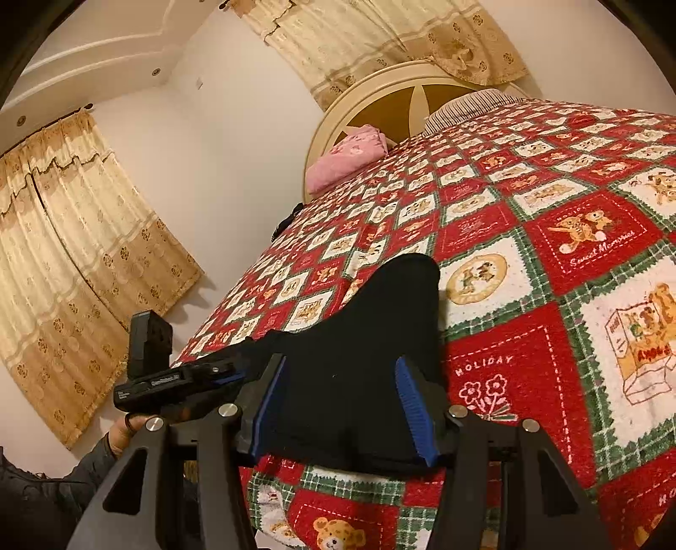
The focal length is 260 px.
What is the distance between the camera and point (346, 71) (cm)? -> 134.3cm
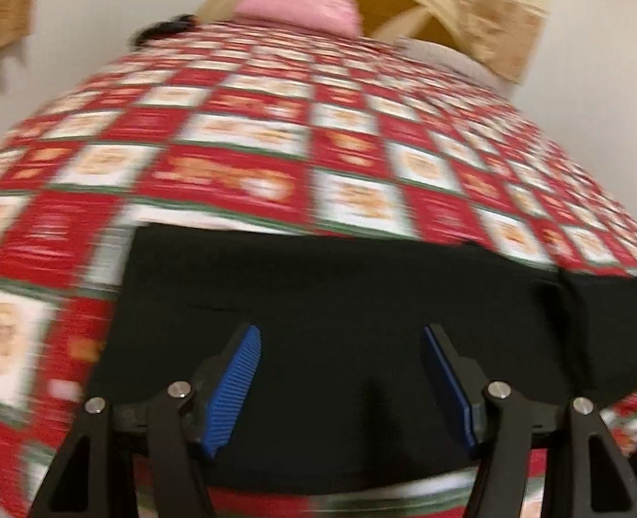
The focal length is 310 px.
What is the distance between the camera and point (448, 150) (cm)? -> 41.3cm
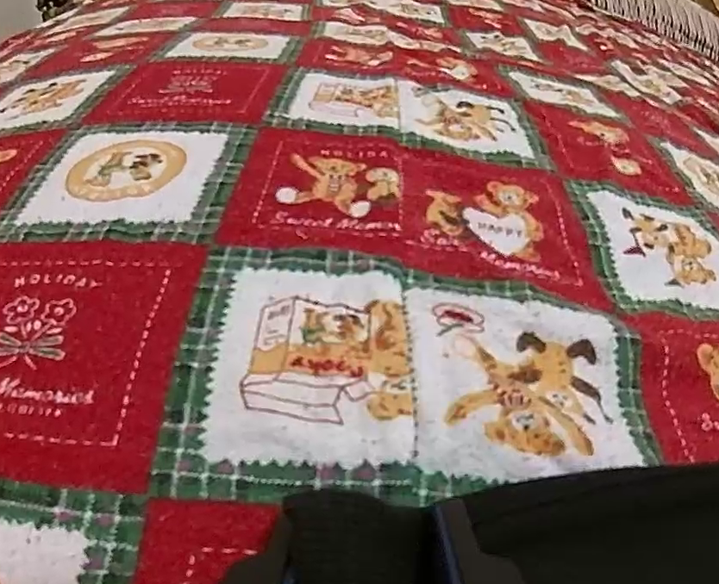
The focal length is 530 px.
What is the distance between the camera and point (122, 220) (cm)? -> 18.8cm
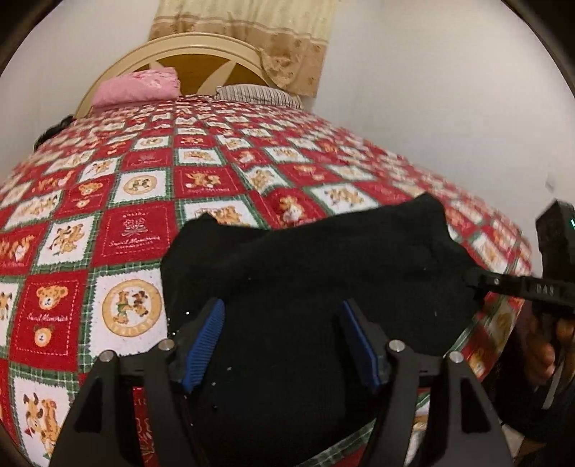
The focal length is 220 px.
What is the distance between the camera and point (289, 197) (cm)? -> 28.3cm
